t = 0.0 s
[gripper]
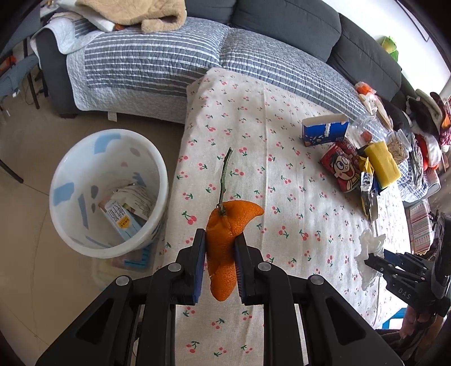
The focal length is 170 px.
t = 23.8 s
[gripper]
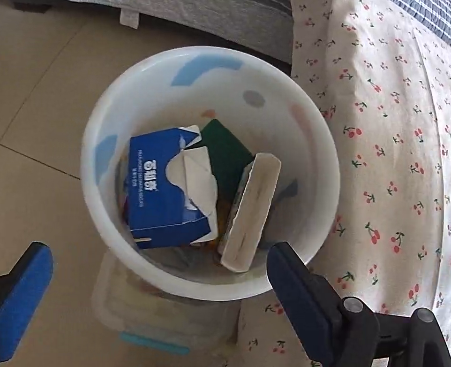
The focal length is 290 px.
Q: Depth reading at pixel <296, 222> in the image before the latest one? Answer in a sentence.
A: The camera depth at pixel <296, 222> in the image before the latest one is 8.7 inches.
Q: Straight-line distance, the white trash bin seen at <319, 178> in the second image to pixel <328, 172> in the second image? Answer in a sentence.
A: The distance of the white trash bin seen at <319, 178> in the second image from pixel <328, 172> in the second image is about 0.4 inches.
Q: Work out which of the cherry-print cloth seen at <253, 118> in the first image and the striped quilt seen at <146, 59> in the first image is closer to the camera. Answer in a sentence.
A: Between the cherry-print cloth seen at <253, 118> in the first image and the striped quilt seen at <146, 59> in the first image, the one closer to the camera is the cherry-print cloth.
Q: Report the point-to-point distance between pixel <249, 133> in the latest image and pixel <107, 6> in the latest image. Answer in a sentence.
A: Pixel <249, 133> in the latest image and pixel <107, 6> in the latest image sit about 23.9 inches from each other.
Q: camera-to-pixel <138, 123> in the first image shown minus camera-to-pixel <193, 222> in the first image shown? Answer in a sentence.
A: The depth of pixel <138, 123> in the first image shown minus the depth of pixel <193, 222> in the first image shown comes out to 16.3 inches.
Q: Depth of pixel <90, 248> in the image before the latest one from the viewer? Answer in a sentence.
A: Looking through the camera, pixel <90, 248> in the image before the latest one is about 6.1 inches away.
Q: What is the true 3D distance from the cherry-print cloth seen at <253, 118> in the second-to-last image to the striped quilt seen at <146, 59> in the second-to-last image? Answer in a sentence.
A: From the cherry-print cloth seen at <253, 118> in the second-to-last image to the striped quilt seen at <146, 59> in the second-to-last image it is 14.0 inches.
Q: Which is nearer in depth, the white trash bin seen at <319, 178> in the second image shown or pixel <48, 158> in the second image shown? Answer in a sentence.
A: For the white trash bin seen at <319, 178> in the second image shown versus pixel <48, 158> in the second image shown, closer to the camera is the white trash bin seen at <319, 178> in the second image shown.
